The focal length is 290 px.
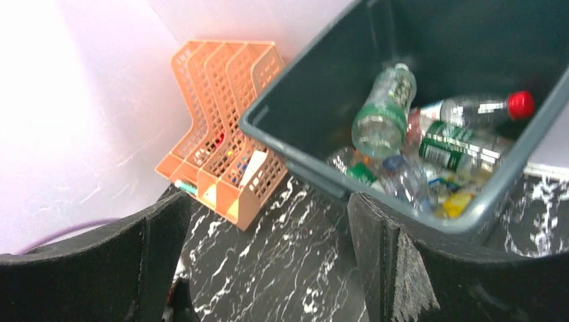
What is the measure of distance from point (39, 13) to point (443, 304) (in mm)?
850

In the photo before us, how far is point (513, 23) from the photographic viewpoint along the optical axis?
0.342m

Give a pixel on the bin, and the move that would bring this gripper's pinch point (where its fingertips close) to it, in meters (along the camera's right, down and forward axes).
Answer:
[295,157], offset (0.019, -0.023, 0.131)

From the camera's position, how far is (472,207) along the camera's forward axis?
189 millimetres

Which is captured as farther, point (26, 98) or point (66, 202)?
point (66, 202)

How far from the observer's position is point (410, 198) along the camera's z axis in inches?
17.69

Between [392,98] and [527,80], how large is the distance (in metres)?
0.181

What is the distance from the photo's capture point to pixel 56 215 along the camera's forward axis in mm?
724

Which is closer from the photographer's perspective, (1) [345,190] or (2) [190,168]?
(1) [345,190]

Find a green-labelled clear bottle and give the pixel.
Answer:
[384, 111]

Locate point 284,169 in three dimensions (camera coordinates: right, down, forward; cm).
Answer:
(0.0, 1.3, 72.8)

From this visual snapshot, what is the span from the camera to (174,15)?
2.454 feet

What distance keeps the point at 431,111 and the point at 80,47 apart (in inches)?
30.13

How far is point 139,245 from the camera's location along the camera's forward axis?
9.5 cm

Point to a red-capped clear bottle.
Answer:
[479, 111]

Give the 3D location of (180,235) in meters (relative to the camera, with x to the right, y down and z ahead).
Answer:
(-0.048, 0.033, 0.133)

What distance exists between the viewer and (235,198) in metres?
0.680

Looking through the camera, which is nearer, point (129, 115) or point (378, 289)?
point (378, 289)

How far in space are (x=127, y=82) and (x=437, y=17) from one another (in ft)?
2.392

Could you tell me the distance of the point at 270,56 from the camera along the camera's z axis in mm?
597
